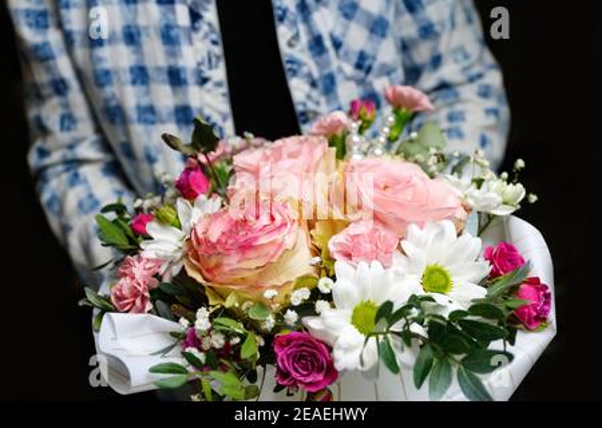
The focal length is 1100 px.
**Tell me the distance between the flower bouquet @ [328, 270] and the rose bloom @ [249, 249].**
2.4 inches

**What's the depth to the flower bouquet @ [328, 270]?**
30.1 inches

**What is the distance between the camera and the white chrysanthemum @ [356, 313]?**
28.7 inches

